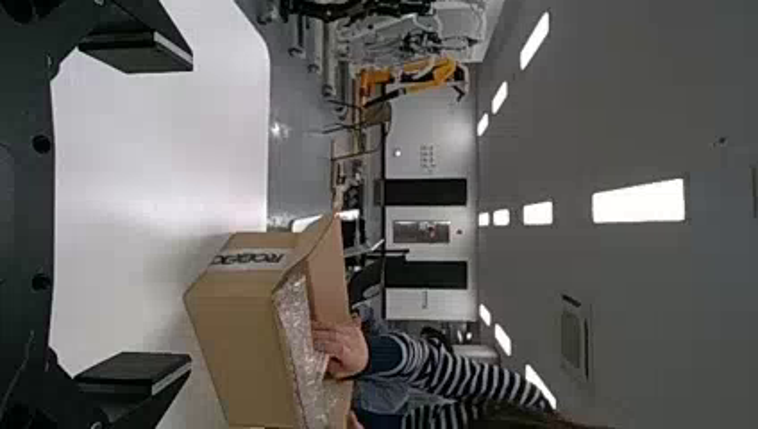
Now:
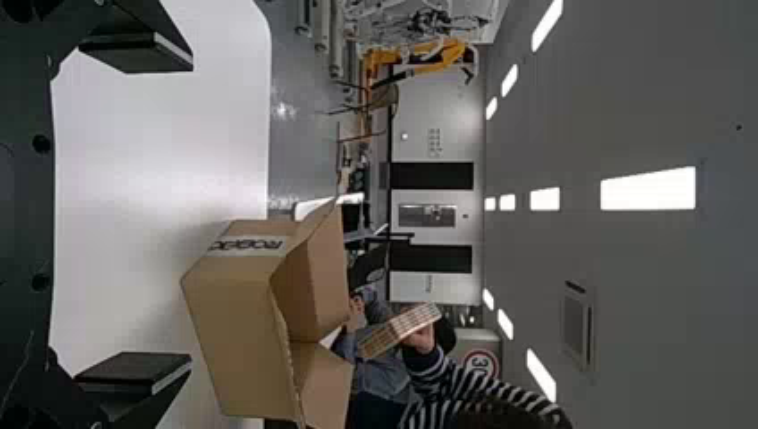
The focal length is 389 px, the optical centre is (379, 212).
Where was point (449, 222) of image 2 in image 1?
[444, 238]
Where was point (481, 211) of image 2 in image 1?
[475, 227]
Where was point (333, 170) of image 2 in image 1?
[328, 188]
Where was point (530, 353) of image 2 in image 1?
[528, 368]
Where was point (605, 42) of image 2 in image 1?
[590, 59]
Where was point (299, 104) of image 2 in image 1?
[293, 124]
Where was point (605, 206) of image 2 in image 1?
[597, 219]
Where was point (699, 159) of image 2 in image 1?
[685, 172]
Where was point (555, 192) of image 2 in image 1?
[547, 206]
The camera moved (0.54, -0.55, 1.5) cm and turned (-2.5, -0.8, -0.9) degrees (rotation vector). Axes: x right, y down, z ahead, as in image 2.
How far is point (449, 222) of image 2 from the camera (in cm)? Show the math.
Match in image 1: (444, 238)
Lens distortion: small
With the camera's turn undone = (444, 238) rotated by (2.5, 0.8, 0.9) degrees = (449, 222)
Parallax in x = 449 - 449 = 0 px, too small to triangulate
Estimated depth ~ 936.7 cm
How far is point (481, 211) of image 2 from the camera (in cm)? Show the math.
Match in image 1: (475, 227)
Lens distortion: small
With the camera's turn undone = (475, 227) rotated by (2.5, 0.8, 0.9) degrees = (481, 212)
Parallax in y = 212 - 211 = 1 px, too small to triangulate
Estimated depth ~ 922.1 cm
